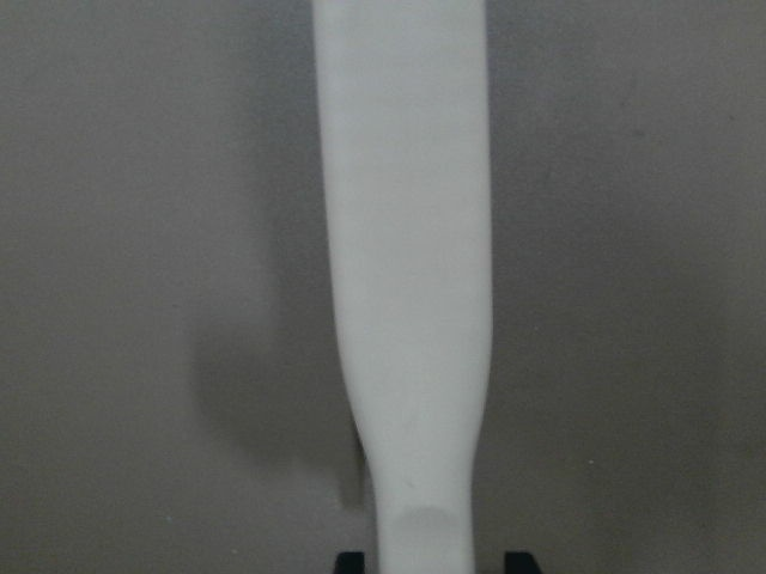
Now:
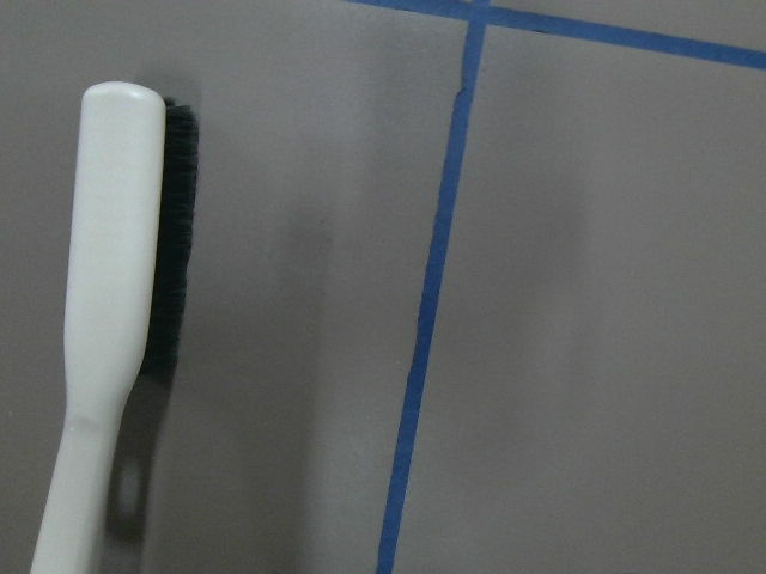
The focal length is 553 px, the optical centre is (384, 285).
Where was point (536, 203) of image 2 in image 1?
out of view
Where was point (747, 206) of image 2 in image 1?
out of view
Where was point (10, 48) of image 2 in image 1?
out of view
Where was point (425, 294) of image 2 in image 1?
out of view
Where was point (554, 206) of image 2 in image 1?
out of view
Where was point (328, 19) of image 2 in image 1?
out of view
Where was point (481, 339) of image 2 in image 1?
out of view
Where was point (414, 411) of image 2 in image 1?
out of view
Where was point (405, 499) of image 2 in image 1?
out of view
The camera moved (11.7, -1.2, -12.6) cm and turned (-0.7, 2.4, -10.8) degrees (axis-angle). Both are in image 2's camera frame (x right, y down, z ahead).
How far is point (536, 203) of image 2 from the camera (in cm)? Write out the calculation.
In image 1: out of view, so can't triangulate
Estimated depth ≈ 31.6 cm
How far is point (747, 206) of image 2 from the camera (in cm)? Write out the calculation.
In image 1: out of view, so can't triangulate
Estimated depth ≈ 31.7 cm
